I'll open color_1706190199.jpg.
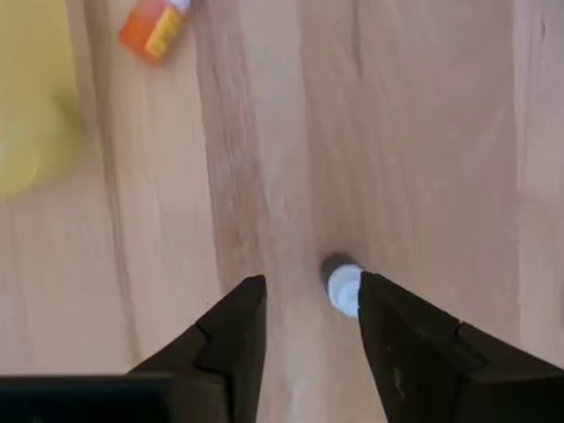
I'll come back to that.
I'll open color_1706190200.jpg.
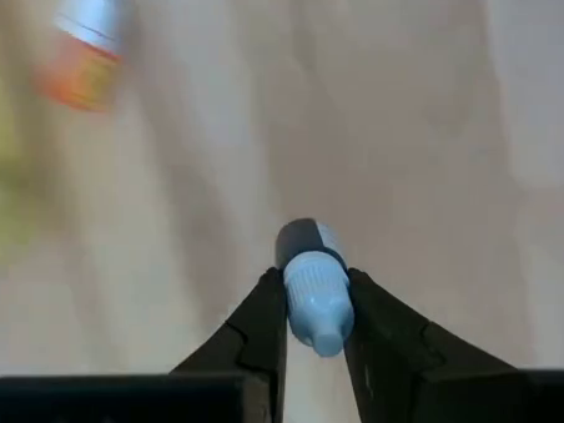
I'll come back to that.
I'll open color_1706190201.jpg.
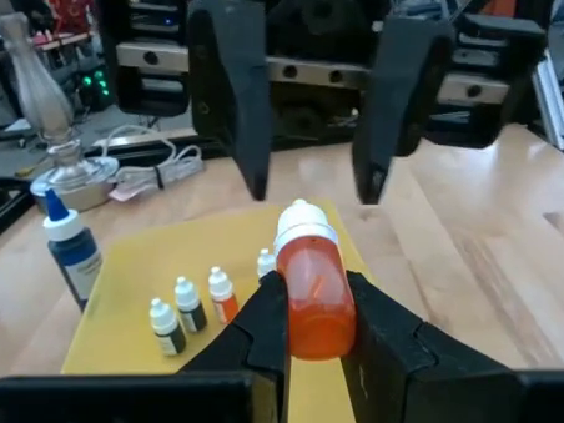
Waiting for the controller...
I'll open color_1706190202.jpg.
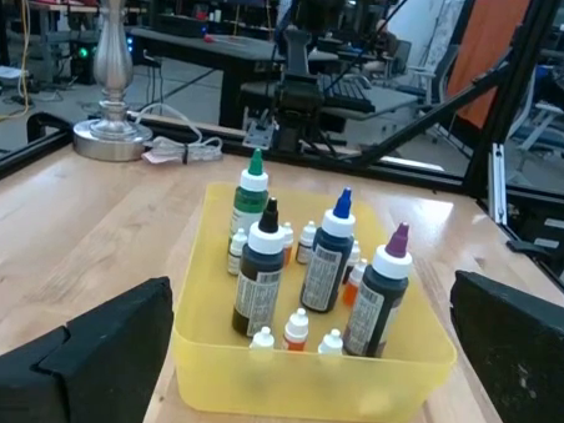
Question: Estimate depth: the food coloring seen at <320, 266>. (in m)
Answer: 0.358 metres.

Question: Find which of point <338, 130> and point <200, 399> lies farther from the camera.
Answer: Point <338, 130>.

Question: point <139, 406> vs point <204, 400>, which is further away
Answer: Point <204, 400>.

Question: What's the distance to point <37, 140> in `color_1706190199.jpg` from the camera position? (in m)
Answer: 0.177 metres.

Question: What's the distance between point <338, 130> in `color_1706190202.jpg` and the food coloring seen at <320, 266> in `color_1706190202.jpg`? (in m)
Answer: 0.740 metres.

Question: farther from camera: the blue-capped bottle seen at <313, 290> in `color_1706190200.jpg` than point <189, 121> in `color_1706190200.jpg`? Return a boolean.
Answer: False

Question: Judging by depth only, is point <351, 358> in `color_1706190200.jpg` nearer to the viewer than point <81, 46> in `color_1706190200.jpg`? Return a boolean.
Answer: True

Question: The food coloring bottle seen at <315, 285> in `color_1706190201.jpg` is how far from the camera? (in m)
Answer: 0.093 metres.

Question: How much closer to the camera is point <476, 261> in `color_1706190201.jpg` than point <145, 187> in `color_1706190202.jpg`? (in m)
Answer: 0.207 metres.

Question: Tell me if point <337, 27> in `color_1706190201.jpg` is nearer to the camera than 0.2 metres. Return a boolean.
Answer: True

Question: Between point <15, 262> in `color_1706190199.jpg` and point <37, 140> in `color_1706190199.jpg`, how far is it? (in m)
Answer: 0.058 metres.

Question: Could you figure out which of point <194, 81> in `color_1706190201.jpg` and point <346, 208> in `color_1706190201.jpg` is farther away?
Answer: Point <346, 208> in `color_1706190201.jpg`.

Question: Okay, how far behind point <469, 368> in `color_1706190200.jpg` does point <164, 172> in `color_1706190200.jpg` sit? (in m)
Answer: 0.103 metres.

